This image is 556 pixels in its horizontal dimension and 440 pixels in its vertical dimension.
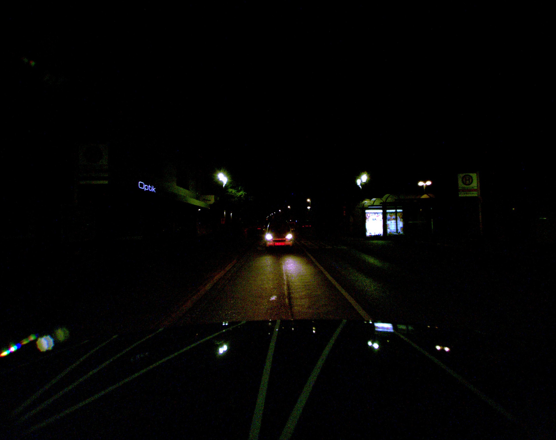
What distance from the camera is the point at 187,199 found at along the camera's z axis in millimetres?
13953

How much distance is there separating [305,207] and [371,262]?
6300 cm

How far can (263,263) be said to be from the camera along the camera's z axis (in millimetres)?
7786

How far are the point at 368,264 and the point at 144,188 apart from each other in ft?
34.9

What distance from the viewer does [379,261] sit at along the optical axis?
813 centimetres

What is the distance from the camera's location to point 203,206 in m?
16.9

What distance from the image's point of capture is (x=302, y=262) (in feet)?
25.2

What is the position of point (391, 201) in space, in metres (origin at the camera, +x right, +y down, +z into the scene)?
(6.22, -1.12, 10.81)

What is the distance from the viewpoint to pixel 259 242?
15.1 metres

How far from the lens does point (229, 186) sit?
1760cm

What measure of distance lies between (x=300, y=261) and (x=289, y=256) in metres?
1.23

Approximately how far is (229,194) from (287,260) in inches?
452

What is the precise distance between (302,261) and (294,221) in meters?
55.2

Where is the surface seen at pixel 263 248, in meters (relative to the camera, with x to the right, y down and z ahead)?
(-0.97, 1.59, 11.97)

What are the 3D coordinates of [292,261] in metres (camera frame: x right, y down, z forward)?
(0.56, 1.60, 7.91)

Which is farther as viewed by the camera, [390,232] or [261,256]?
[390,232]

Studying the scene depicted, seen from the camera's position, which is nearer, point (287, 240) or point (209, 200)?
point (287, 240)

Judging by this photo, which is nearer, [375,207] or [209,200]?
[375,207]

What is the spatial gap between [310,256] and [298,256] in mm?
567

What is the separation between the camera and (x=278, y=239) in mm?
9912

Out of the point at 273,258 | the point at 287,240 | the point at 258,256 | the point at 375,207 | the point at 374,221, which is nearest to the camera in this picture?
the point at 273,258

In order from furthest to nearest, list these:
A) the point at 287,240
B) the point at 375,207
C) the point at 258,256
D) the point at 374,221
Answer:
the point at 374,221 → the point at 375,207 → the point at 287,240 → the point at 258,256

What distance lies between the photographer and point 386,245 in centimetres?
1153
